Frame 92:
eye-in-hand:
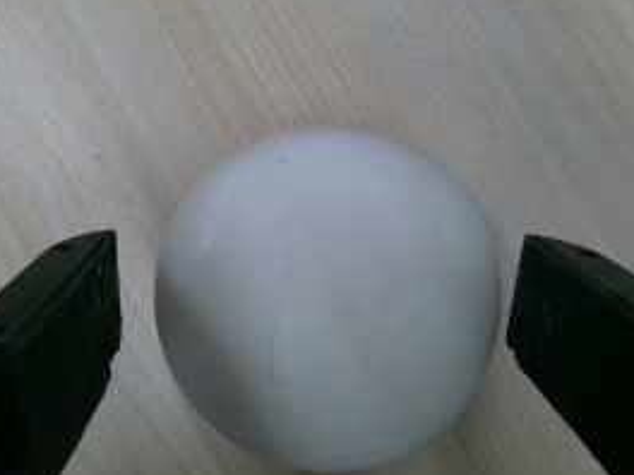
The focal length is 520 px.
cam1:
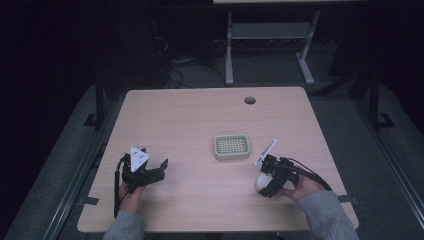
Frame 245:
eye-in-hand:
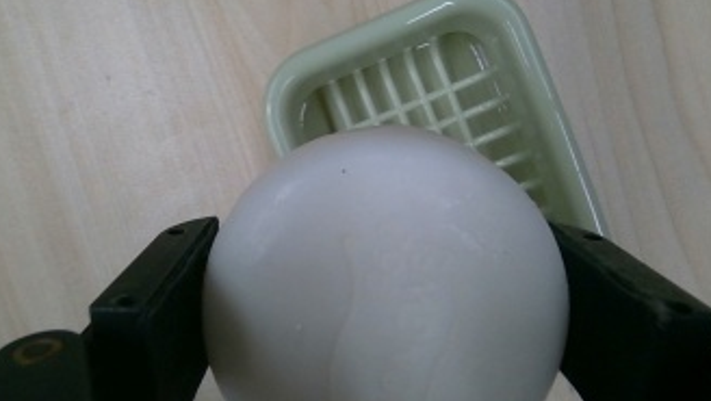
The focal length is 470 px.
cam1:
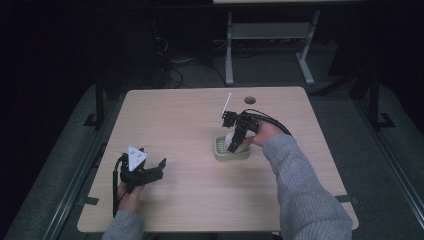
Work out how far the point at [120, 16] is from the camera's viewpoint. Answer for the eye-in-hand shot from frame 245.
173 millimeters.

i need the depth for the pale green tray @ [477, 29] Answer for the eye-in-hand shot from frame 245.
It's 146 millimeters away.

